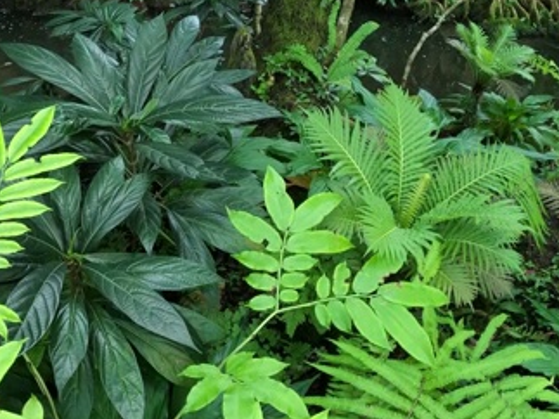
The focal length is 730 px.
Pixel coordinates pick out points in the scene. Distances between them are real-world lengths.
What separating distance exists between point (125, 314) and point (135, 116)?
0.60 m

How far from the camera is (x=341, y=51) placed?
348 centimetres

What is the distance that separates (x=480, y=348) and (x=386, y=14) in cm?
587

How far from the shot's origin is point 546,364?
95.7 inches

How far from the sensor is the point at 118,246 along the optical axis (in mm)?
2183

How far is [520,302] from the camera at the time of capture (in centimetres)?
284

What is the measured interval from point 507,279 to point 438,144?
62 centimetres

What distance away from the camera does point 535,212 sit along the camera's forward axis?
2622 mm

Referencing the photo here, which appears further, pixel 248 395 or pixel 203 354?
pixel 203 354

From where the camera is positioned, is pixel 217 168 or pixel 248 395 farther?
pixel 217 168

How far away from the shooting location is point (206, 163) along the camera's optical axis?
2161mm

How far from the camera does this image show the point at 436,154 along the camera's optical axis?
3.01 m

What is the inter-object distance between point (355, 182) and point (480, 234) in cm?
43

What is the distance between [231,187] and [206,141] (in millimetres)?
242

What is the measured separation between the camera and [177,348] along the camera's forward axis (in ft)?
5.88

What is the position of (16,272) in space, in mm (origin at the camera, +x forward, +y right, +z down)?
(1737, -641, 155)

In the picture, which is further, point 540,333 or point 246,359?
point 540,333

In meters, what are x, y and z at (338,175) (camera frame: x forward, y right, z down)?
(2.52, 0.20, -0.11)

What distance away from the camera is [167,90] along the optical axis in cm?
218

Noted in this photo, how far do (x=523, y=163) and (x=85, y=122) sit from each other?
4.76ft

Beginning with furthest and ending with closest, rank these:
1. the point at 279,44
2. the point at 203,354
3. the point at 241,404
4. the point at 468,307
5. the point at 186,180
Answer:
the point at 279,44 → the point at 468,307 → the point at 186,180 → the point at 203,354 → the point at 241,404

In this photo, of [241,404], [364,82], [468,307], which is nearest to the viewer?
[241,404]

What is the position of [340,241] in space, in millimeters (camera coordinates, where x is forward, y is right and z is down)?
(1439, 115, 62)
